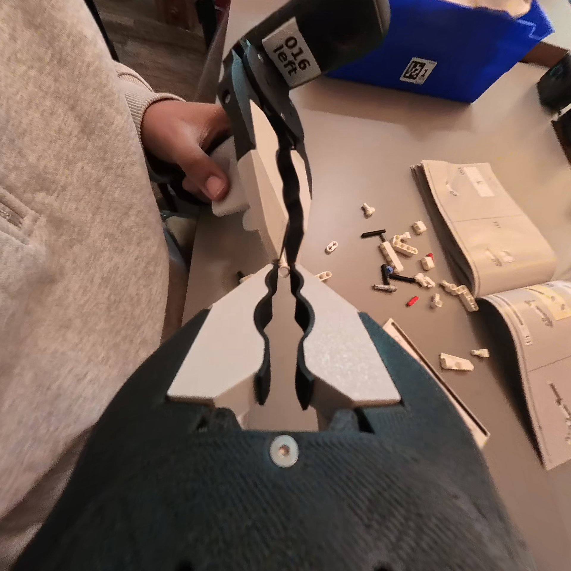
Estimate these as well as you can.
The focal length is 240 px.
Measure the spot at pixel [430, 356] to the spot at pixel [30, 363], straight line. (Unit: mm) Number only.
321

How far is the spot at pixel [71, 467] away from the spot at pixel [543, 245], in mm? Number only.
513

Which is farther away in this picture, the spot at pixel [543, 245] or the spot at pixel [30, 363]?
spot at pixel [543, 245]

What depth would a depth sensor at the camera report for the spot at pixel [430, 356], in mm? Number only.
249

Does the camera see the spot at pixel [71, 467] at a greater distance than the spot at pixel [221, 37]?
No.

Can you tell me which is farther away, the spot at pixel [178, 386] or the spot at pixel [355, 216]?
spot at pixel [355, 216]

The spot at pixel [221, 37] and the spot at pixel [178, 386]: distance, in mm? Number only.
678

